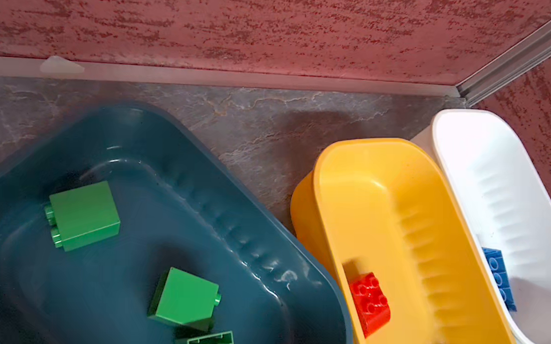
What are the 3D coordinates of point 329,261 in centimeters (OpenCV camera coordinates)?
(4.0, 6.5, 26.6)

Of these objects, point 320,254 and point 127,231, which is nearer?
point 127,231

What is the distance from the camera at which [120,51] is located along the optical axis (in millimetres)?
318

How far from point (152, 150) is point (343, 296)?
0.181m

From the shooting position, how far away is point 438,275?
366 millimetres

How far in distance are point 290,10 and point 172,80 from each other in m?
0.136

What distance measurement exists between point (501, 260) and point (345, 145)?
0.251 meters

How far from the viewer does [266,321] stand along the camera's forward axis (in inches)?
11.03

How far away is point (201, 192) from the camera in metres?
0.271

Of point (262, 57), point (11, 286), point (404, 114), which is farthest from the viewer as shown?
point (404, 114)

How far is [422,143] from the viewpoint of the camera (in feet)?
1.318

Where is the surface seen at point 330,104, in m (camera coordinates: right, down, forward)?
(0.064, -0.077, 0.426)

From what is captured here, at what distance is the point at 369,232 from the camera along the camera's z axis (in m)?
0.373

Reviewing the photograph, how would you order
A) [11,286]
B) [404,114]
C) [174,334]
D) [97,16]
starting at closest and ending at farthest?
[11,286]
[174,334]
[97,16]
[404,114]

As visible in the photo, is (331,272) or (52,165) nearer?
(52,165)

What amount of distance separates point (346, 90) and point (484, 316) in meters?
0.279

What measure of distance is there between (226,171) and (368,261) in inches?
7.57

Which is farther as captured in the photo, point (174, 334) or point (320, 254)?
point (320, 254)

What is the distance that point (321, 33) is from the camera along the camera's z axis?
1.258ft

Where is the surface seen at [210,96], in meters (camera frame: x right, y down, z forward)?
(-0.069, -0.073, 0.347)

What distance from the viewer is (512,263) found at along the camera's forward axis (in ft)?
1.511

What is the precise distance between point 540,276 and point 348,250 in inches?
10.39

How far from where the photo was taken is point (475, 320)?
0.338 meters
